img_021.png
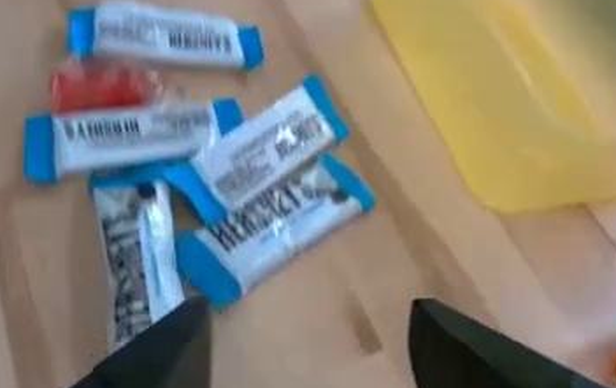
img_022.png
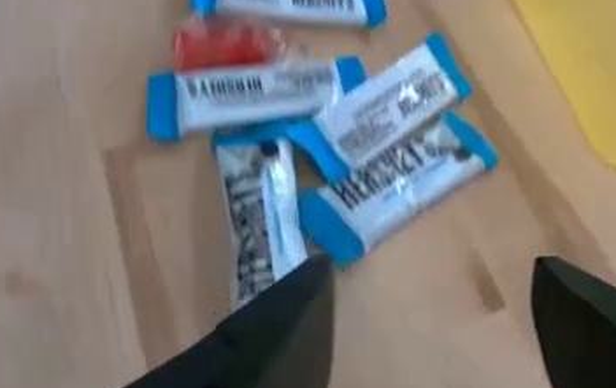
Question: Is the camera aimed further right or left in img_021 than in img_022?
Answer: right

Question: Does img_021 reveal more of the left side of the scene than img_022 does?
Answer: no

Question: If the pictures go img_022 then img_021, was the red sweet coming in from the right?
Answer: yes

